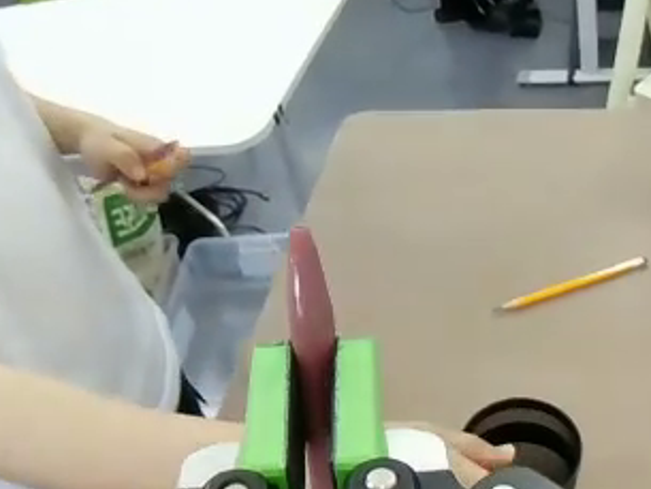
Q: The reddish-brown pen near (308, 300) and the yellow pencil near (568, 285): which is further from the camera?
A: yellow pencil
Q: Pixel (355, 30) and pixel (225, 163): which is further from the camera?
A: pixel (355, 30)
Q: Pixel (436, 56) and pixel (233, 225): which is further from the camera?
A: pixel (436, 56)
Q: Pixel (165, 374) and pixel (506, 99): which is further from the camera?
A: pixel (506, 99)
